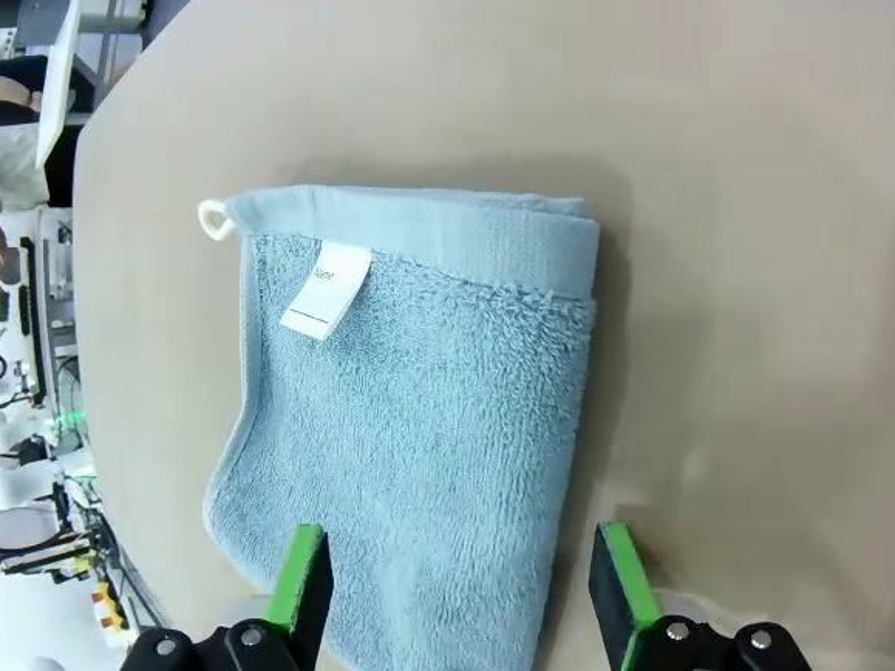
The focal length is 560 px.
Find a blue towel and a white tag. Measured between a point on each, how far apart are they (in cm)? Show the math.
Blue towel: at (416, 433), depth ≈ 17.1 cm
White tag: at (330, 289), depth ≈ 18.4 cm
Difference across the image ≈ 5.6 cm
Depth difference = 18.4 - 17.1 = 1.3 cm
Straight-line distance = √(difference across the image² + depth difference²) = √(5.6² + 1.3²) = 5.7 cm
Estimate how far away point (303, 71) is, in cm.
21.2
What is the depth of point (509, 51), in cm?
14.4
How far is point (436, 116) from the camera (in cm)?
16.6
